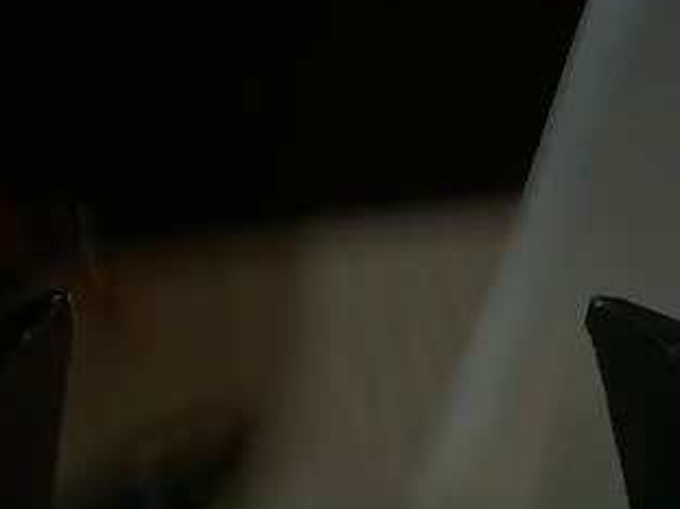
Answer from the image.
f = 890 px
1. Camera distance of the surface at (674, 326) (cm)? Round it.
11 cm
2. Estimate the camera's range to the surface at (285, 309). (in cm) Round it.
86 cm
3. whether the surface at (632, 453) is farther from the viewer than the surface at (427, 156)
(yes/no)
No
4. Looking at this photo, would you say the surface at (263, 282) is nearer to the camera than the surface at (628, 459)? (yes/no)
No
5. The surface at (265, 300) closer than 200 cm to the lens? (yes/no)
Yes
